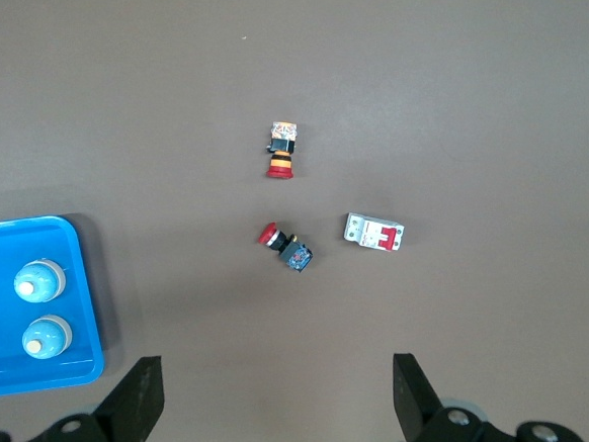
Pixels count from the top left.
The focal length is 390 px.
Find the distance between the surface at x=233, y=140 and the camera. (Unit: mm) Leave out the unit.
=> 575
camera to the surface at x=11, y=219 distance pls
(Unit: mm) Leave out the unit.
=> 600
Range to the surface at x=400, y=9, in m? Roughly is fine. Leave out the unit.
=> 0.54
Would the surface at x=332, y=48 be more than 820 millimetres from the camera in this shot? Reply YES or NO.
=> NO
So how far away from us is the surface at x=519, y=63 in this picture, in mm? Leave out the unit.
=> 550
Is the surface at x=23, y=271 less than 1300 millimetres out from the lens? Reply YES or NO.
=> YES
